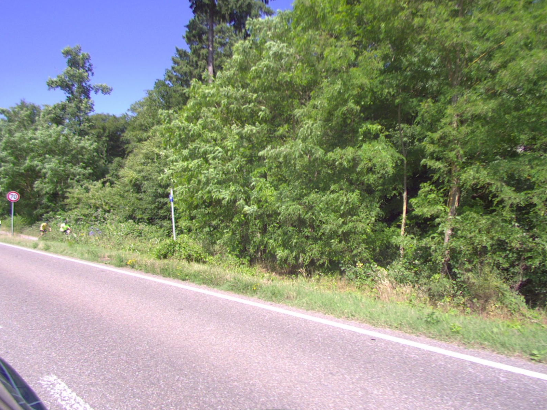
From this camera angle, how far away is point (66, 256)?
37.1 ft

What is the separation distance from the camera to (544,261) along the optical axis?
27.1 feet

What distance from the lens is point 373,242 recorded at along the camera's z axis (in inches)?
391

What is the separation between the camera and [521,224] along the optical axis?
24.6 feet

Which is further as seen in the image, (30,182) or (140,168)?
(30,182)

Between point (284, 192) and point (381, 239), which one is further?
point (284, 192)

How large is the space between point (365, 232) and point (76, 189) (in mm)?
32584

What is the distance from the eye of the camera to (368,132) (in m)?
9.23

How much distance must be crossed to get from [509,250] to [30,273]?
12.0 meters

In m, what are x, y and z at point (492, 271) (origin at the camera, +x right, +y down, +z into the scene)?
(4.67, 1.38, 7.23)

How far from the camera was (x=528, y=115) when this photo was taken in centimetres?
803

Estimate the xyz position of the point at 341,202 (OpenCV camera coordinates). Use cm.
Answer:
(184, -7, 918)

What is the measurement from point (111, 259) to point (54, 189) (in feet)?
92.0

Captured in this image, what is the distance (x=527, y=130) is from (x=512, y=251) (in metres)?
3.34

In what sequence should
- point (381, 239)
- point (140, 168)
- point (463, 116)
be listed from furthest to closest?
1. point (140, 168)
2. point (381, 239)
3. point (463, 116)

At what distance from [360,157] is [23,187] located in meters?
37.8

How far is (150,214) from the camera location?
91.6ft

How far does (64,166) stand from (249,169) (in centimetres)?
3198

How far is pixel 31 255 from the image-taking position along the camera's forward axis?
11.9 metres

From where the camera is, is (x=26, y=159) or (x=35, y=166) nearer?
(x=35, y=166)

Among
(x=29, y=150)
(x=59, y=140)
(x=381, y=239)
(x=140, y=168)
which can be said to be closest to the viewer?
(x=381, y=239)

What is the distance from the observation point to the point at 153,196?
1017 inches

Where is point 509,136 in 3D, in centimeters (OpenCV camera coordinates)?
(566, -160, 809)
